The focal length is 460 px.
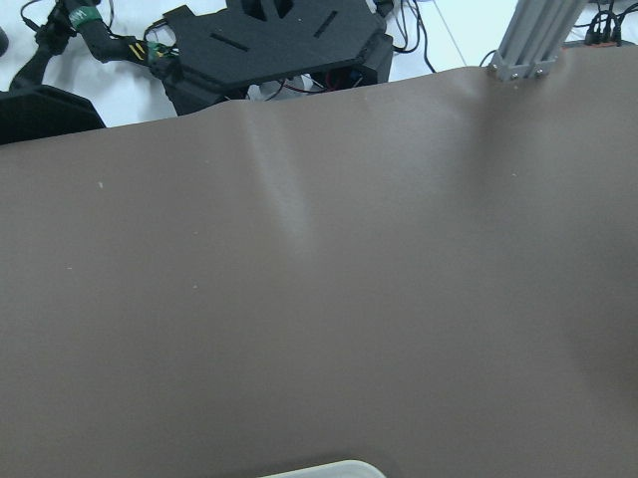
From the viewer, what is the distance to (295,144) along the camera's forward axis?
51.6 centimetres

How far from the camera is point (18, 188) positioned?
19.15 inches

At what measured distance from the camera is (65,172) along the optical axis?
496 mm

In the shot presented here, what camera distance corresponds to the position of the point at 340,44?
22.12 inches

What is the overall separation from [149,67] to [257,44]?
237 millimetres

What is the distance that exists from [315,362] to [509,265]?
213mm

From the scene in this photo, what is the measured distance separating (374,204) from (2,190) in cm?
39.1

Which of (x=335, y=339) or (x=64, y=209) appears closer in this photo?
(x=335, y=339)

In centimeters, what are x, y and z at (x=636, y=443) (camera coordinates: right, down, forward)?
(26.7, 17.0, 38.7)

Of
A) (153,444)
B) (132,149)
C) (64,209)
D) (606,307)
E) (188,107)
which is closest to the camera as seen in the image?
(153,444)

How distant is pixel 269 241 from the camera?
0.464 m

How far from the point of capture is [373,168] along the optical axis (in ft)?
1.652

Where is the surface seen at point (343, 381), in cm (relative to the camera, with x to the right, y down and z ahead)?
(2.1, 12.3, 40.6)

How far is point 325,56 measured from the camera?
21.79 inches

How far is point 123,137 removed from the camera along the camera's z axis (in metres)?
0.517

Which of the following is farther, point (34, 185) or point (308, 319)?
point (34, 185)

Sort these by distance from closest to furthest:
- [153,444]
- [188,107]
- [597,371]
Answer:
[153,444] < [597,371] < [188,107]

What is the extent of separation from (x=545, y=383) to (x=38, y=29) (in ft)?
2.668

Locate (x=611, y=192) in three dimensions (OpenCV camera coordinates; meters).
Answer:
(0.313, -0.053, 0.495)

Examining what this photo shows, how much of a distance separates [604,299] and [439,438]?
0.212 meters

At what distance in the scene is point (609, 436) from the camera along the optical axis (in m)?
0.390

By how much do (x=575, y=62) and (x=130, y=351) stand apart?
60.8 centimetres

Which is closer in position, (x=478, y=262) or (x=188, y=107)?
(x=478, y=262)
